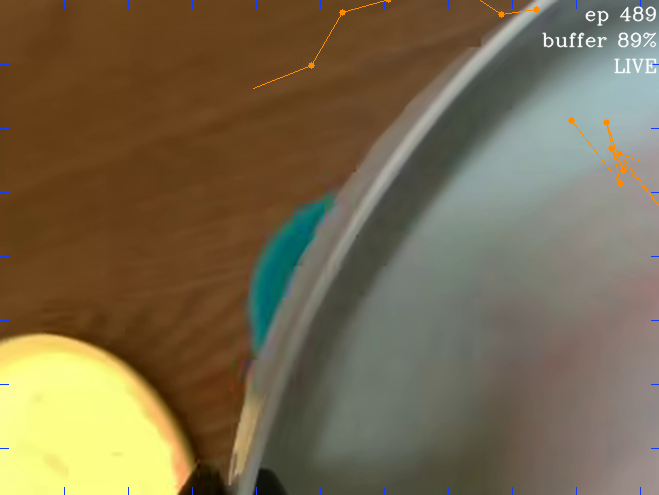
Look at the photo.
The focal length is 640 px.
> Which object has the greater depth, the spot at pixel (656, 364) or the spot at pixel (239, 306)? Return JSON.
{"result": "spot at pixel (239, 306)"}
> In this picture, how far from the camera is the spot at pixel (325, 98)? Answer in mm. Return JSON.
{"result_mm": 320}
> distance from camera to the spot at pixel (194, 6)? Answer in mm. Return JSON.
{"result_mm": 355}
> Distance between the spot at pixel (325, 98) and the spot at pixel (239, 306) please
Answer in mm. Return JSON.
{"result_mm": 111}
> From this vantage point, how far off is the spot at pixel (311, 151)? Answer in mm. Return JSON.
{"result_mm": 316}
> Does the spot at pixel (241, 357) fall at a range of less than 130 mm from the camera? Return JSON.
{"result": false}
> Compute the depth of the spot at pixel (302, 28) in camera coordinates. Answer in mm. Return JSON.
{"result_mm": 333}
